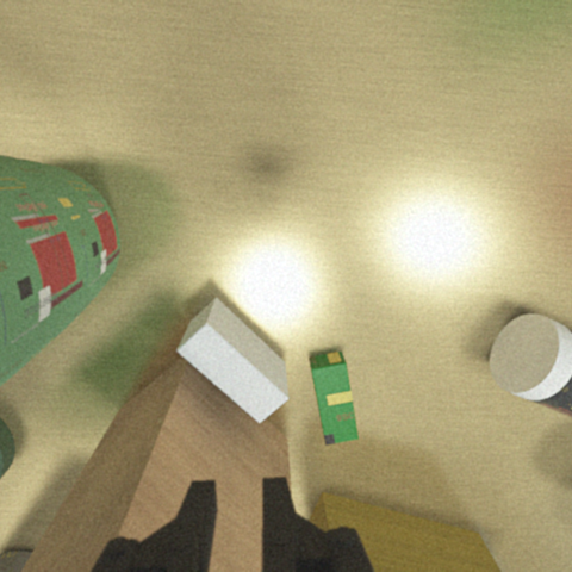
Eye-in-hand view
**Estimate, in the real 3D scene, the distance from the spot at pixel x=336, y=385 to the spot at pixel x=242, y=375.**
8 centimeters

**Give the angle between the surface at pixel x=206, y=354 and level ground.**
0°

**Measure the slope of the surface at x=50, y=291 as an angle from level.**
89°

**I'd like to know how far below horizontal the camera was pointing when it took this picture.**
73°

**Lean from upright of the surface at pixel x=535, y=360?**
0°

